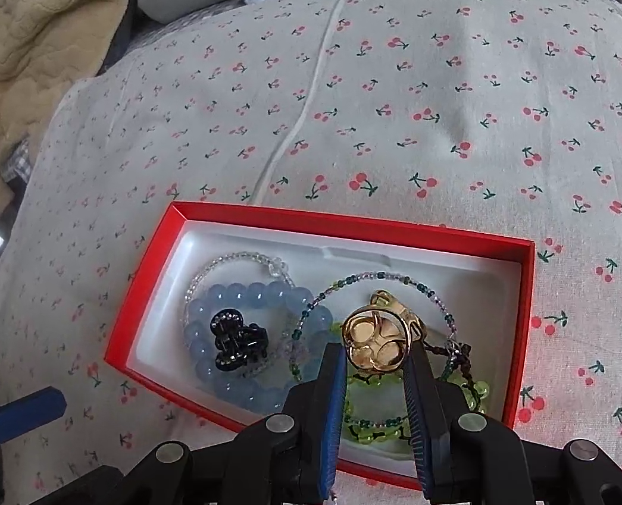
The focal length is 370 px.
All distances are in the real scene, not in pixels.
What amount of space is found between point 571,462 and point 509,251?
0.279 ft

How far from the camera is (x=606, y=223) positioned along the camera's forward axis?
0.151 m

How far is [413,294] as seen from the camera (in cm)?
13.9

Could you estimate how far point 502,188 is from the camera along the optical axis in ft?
0.598

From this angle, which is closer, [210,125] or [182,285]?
[182,285]

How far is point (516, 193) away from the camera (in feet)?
0.582

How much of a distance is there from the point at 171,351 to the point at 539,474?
0.163m

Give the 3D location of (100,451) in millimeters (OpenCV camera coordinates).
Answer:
(-144, 125, 185)

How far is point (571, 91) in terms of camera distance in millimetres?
201

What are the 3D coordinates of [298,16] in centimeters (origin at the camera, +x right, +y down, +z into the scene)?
(-2.3, -24.1, 32.1)

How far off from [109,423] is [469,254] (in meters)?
0.231

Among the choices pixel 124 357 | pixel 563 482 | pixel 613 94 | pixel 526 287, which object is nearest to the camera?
pixel 563 482

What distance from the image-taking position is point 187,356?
0.537ft

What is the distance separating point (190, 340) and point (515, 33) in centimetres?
31.6

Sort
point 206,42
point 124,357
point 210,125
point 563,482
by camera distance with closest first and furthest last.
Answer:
point 563,482, point 124,357, point 210,125, point 206,42

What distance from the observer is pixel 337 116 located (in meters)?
0.266

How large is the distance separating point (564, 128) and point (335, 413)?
0.763 ft

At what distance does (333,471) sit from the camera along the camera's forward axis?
7.5cm

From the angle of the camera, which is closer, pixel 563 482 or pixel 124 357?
pixel 563 482

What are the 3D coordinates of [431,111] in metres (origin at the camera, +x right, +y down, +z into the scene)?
(0.081, -0.099, 0.232)

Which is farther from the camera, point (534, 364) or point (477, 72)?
point (477, 72)

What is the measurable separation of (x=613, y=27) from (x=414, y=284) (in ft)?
1.043

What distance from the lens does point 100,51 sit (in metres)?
0.589
